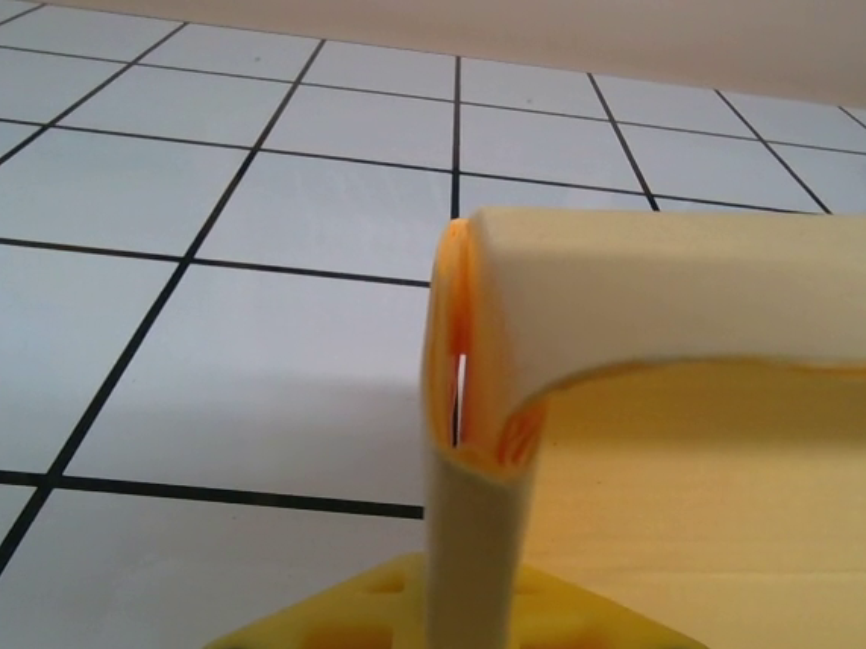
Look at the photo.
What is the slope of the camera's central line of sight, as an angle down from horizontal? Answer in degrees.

about 39 degrees

